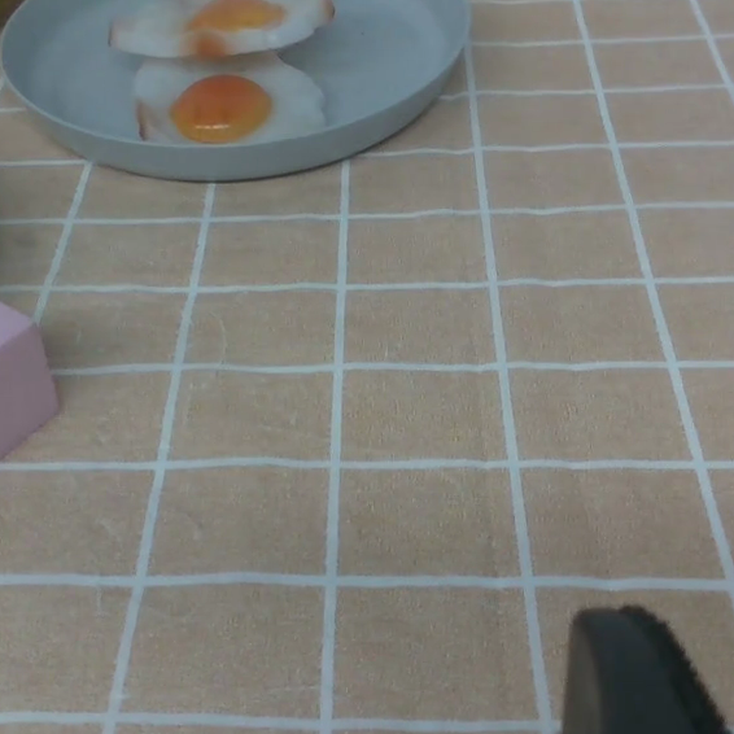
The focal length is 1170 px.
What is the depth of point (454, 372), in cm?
34.4
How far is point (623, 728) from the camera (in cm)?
9.1
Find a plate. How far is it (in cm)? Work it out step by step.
Pixel: (381, 56)
Opposite edges: (3, 68), (467, 39)
Span in pixels = sqrt((467 - 3)**2 + (68 - 39)**2) = 465 px
Real span ~ 18.5 cm
Depth = focal length * real span / span in pixels = 1170 * 18.5 / 465 = 46.5 cm
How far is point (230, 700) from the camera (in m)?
0.268
